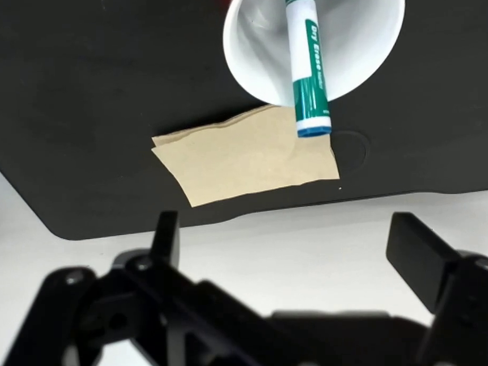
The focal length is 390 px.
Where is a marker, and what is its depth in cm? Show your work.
Location: (313, 119)
Opposite edges: (291, 64), (321, 61)
Size in the image = sqrt((321 - 291)^2 + (64 - 61)^2) = 30 px
True size ≈ 1.6 cm
Distance = focal length * true size / size in the image = 390 * 1.6 / 30 = 20.8 cm
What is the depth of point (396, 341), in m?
0.09
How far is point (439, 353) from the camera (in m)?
0.07
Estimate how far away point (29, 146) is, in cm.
37.3
